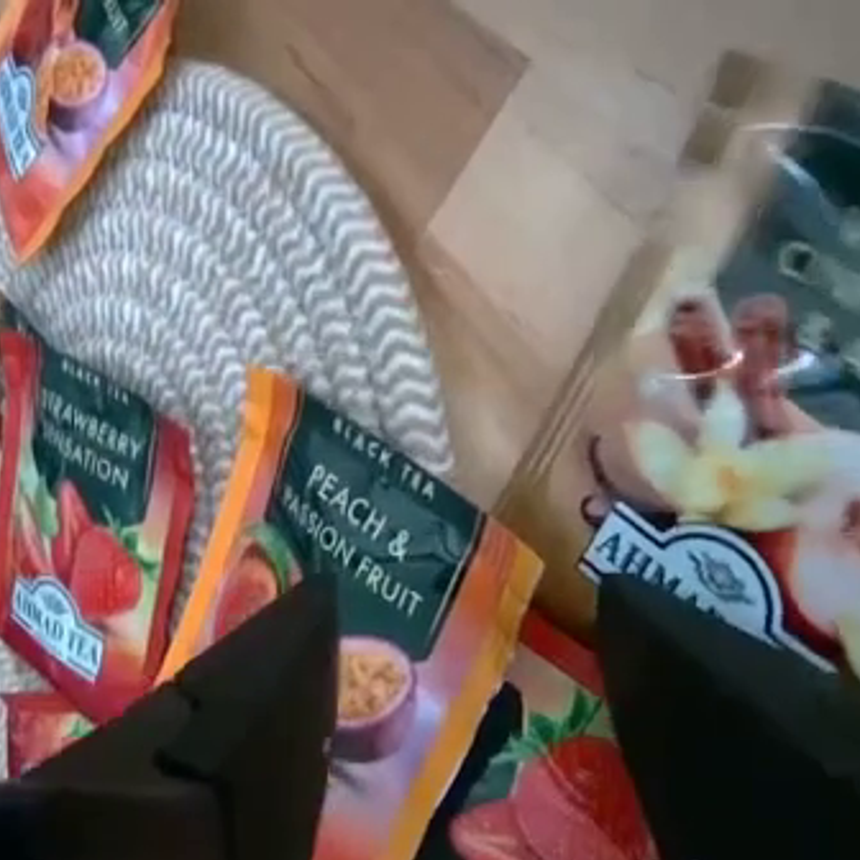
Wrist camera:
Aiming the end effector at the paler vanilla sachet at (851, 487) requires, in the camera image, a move up.
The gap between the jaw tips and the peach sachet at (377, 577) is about 2.0 cm.
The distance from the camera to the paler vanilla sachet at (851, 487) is 9.1 cm.
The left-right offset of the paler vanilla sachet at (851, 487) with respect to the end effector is 3.9 cm to the right.
